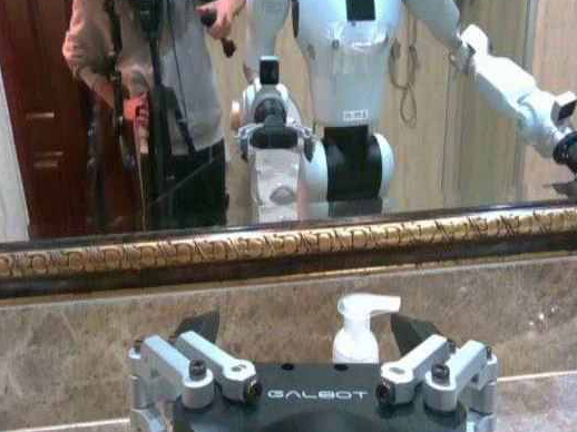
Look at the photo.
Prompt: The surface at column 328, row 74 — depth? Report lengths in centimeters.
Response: 60.3 centimeters.

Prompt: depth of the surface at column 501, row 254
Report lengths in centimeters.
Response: 28.8 centimeters.

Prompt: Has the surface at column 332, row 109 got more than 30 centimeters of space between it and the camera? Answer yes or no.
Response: Yes.

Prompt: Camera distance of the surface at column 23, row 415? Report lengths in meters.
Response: 0.311 meters.

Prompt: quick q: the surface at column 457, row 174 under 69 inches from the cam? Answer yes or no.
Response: No.

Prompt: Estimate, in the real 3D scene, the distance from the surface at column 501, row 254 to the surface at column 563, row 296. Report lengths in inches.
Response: 2.5 inches.

